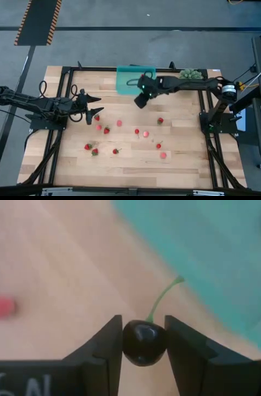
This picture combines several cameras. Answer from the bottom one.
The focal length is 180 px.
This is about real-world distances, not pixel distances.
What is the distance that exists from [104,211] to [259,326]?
238mm

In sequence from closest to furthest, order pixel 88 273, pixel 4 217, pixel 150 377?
1. pixel 150 377
2. pixel 88 273
3. pixel 4 217

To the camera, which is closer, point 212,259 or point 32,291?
point 212,259

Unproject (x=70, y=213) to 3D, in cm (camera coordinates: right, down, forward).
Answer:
(-8.3, -11.6, 24.2)

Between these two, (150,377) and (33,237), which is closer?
(150,377)

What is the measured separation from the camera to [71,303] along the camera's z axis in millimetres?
229

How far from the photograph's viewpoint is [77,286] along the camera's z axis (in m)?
0.23

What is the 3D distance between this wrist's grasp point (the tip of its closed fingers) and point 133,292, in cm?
11.6

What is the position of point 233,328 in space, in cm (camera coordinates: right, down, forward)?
(12.0, 3.5, 20.5)

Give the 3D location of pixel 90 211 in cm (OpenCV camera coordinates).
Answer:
(-5.5, -11.8, 23.9)

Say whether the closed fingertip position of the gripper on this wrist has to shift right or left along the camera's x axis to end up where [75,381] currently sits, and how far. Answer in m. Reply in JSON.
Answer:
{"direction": "left", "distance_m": 0.020}

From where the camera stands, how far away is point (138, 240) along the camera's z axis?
228mm

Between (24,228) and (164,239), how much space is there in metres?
0.20

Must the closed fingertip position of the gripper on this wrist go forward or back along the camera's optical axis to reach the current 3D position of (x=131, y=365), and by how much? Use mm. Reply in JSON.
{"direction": "forward", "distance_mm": 104}

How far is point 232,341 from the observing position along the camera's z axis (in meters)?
0.20

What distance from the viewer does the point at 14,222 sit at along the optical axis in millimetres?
250

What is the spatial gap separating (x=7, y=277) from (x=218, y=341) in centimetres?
28.9

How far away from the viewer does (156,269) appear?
22.2 centimetres

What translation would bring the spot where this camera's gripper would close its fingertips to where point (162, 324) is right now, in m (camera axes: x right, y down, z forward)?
(0.030, 0.013, 0.106)

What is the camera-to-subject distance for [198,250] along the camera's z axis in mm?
219

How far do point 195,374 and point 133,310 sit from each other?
0.16m

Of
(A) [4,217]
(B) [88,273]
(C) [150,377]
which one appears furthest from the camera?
(A) [4,217]

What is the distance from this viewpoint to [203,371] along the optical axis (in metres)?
0.06

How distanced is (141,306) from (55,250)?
0.14m

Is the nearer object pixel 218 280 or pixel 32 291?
pixel 218 280

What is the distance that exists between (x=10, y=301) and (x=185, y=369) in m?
0.24

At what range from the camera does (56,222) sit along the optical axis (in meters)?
0.24
